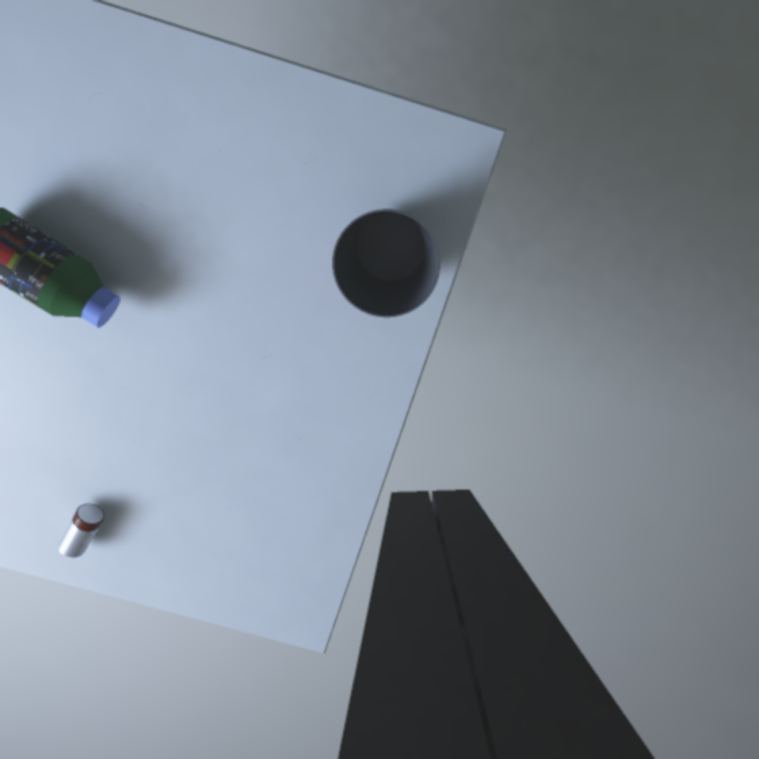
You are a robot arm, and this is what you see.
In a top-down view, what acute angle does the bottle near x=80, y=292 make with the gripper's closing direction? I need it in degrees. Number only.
36

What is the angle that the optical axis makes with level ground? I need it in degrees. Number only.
66

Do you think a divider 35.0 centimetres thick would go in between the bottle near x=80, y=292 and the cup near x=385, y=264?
no

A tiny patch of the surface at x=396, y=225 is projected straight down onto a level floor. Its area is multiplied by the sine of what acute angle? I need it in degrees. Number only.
90

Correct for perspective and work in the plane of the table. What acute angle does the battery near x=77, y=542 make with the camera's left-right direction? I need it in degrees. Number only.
57

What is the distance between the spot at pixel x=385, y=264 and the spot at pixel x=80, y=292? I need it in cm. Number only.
23.3

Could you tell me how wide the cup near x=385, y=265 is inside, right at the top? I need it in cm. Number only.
6.9

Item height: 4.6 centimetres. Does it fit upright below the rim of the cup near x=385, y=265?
yes

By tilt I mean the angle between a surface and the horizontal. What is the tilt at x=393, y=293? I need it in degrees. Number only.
82

